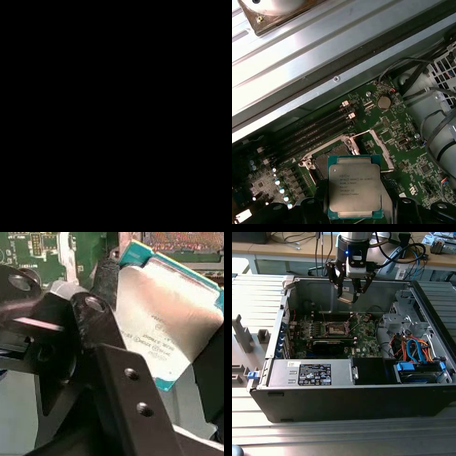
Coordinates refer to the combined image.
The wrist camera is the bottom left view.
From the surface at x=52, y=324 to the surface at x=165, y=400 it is 6 inches.
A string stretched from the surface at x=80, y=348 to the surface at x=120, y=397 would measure 1 inch.
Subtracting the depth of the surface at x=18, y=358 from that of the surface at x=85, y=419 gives -1 inch.
